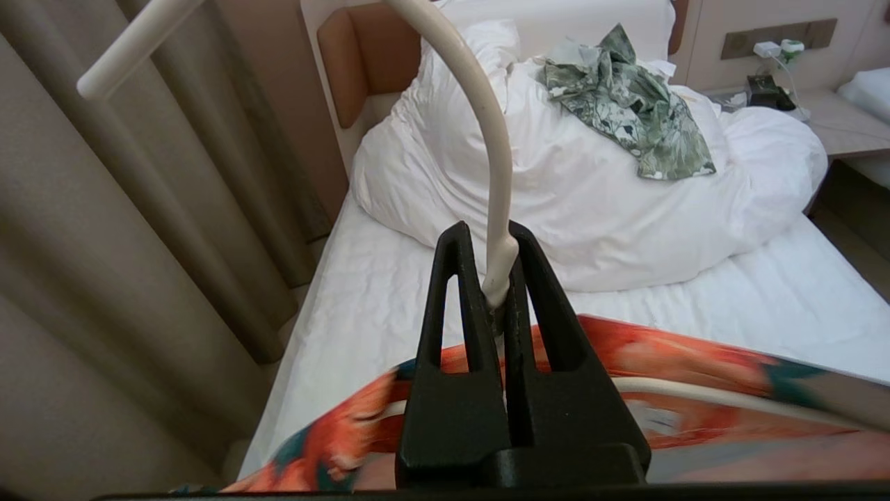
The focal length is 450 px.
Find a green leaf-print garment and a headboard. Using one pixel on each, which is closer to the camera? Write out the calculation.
Green leaf-print garment: at (613, 94), depth ~ 88.5 cm
Headboard: at (369, 42), depth ~ 155.5 cm
Comparison: 88.5 < 155.5
Closer to the camera: green leaf-print garment
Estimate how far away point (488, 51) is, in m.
0.977
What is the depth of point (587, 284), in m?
0.953
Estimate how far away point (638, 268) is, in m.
0.926
